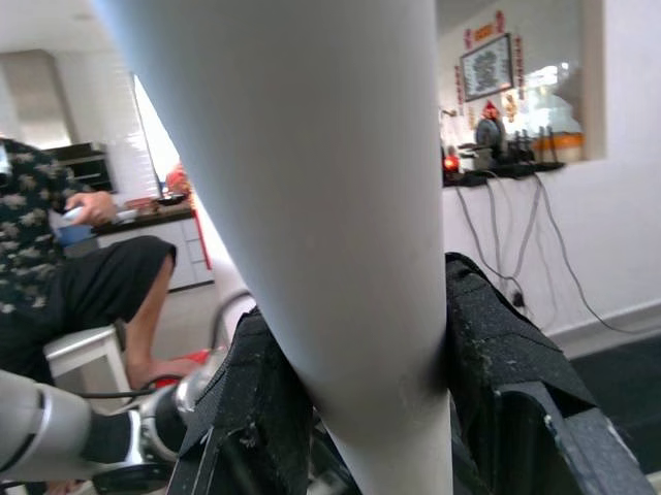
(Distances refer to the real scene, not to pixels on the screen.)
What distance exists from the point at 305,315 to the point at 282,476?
0.03 metres

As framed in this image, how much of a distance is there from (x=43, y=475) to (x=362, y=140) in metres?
0.37

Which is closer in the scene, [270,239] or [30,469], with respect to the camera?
[270,239]

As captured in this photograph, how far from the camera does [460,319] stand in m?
0.07

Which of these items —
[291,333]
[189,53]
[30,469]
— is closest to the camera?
[189,53]

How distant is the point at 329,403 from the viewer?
0.07 meters

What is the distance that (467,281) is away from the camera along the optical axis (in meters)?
0.08

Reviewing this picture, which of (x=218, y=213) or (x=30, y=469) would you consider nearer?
(x=218, y=213)

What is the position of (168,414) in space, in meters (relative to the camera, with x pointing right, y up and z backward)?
(-0.127, -0.135, -0.325)

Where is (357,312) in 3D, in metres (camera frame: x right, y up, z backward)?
(0.004, -0.010, -0.058)

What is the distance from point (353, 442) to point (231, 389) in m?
0.03

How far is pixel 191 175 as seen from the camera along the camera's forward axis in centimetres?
5.6

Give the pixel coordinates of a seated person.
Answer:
(60,261)

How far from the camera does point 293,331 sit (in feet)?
0.20

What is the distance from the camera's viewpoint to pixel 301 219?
0.05 meters

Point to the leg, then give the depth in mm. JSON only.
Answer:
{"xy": [310, 205], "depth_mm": 51}

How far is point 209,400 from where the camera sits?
0.218 feet

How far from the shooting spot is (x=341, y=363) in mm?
64

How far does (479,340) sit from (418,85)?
0.131 feet
